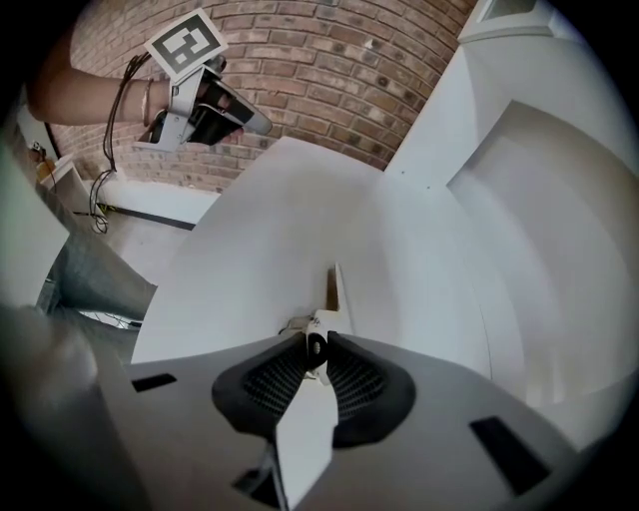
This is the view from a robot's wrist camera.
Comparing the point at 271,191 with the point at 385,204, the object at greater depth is the point at 385,204.
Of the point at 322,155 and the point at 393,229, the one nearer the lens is the point at 393,229.
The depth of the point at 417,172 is 41.7 centimeters.
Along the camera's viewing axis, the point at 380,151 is 49.6 centimeters out.
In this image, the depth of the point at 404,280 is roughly 21.4 centimeters.
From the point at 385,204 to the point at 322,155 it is 22.5 centimeters.
